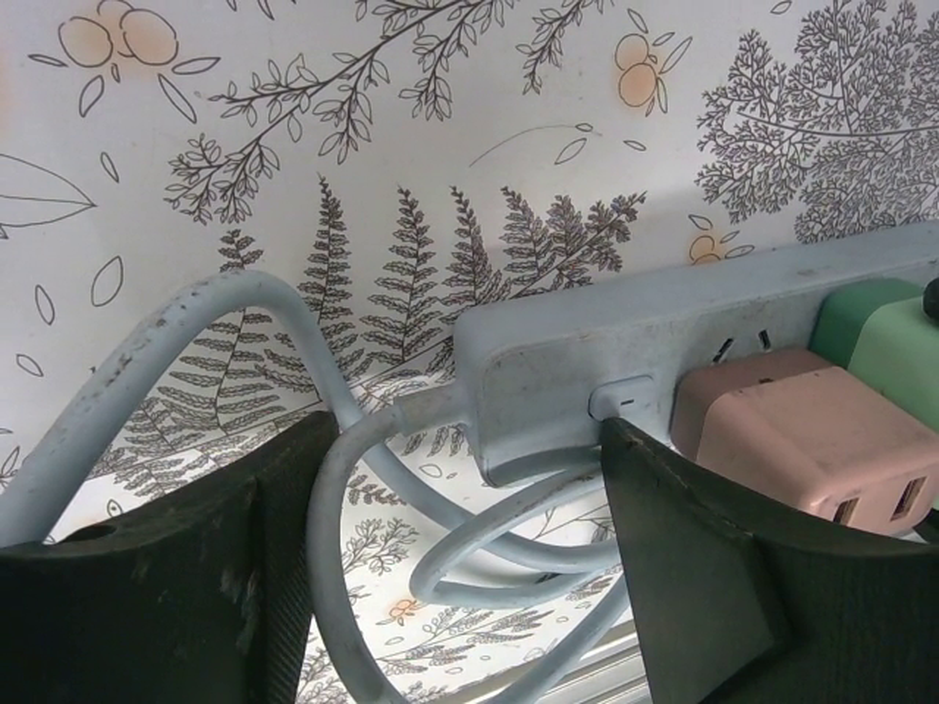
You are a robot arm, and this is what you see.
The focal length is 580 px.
- I'm aiming for the power strip: left or right from here? Tell me briefly.
- Right, that's it.
- Where along the depth axis is the power strip, counting from the camera? Give it in inches. Answer in a sentence.
- The camera is 5.2 inches from the power strip.
